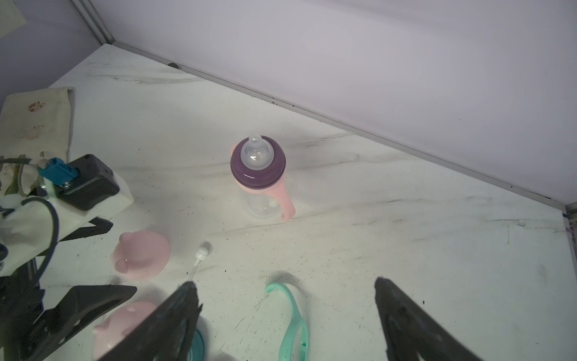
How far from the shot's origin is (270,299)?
0.31 m

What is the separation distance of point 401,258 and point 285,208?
228 millimetres

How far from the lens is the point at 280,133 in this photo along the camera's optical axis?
17.28 inches

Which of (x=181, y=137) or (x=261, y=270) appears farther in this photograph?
(x=181, y=137)

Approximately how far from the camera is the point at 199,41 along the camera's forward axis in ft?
1.53

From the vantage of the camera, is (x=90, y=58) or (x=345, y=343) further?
(x=90, y=58)

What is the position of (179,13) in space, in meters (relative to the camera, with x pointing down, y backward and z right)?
(-0.322, -0.429, -0.224)

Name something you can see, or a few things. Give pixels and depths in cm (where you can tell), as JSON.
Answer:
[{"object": "baby bottles", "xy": [259, 175], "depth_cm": 23.5}, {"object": "mint handle ring", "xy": [293, 315]}]

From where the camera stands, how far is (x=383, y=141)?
0.45m

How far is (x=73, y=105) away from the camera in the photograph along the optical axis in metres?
0.45

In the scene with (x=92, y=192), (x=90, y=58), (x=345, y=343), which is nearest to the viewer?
(x=92, y=192)

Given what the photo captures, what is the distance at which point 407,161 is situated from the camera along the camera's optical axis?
42.2cm

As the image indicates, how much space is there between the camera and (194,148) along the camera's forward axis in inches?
16.27

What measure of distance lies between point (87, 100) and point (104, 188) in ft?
1.44

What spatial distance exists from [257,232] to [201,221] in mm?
99

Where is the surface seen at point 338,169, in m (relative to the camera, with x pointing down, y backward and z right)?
(-0.012, -0.407, 0.108)

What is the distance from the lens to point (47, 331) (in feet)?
0.52

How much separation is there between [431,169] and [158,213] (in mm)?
534
